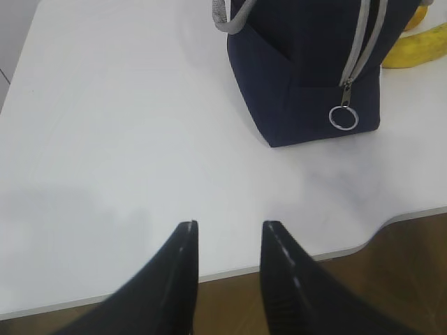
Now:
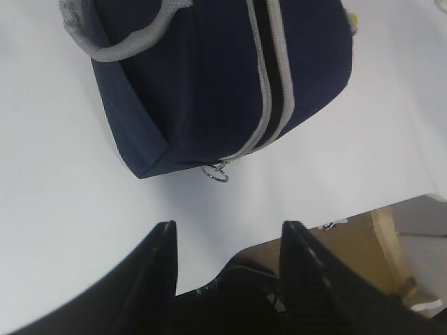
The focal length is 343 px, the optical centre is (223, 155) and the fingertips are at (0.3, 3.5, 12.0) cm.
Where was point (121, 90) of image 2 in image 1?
[252, 49]
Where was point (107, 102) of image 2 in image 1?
[241, 78]
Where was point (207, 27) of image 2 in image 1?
out of view
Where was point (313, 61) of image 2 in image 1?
out of view
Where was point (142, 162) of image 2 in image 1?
[274, 113]
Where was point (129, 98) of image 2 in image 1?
[258, 46]
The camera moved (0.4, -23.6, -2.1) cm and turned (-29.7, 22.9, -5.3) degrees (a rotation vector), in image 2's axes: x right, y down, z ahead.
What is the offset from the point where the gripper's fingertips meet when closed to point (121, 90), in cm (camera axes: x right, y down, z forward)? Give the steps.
Same point in image 1: (252, 49)
Lens distortion: small
With the camera's turn undone = (252, 49) rotated by (29.7, -22.9, 5.3) degrees = (116, -230)
Shift in y = -230 - 90 = -320 px
Pixels from centre = -230 - 155 = -385 px
Depth = (focal length × move down - pixels from centre × move ahead) / shift = (343 × (-23.6) - (-385) × (-2.1)) / (-320) = (-8094.8 - 808.5) / (-320) = -8903.3 / (-320) = 27.8 cm
Right of the camera = (x - centre x) × depth / focal length = (121 - 223) × 27.8 / 343 = -8.3 cm
Down from the camera = (y - centre y) × depth / focal length = (90 - 155) × 27.8 / 343 = -5.3 cm
Offset = (right, down, depth) - fingertips = (-8.3, -5.3, 27.8) - (0.3, 3.5, 12.0) = (-8.6, -8.8, 15.8) cm
If I closed now, would that point be between the fingertips? no
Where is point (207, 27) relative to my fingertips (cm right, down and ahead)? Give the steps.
Same point in image 1: out of view, so can't triangulate
Depth by eye ≈ 19.7 cm
Right of the camera = (x - centre x) × depth / focal length = (207 - 223) × 19.7 / 343 = -0.9 cm
Down from the camera = (y - centre y) × depth / focal length = (27 - 155) × 19.7 / 343 = -7.4 cm
Offset = (right, down, depth) - fingertips = (-0.9, -7.4, 19.7) - (0.3, 3.5, 12.0) = (-1.2, -10.9, 7.7) cm
If I closed now, would that point be between the fingertips? no
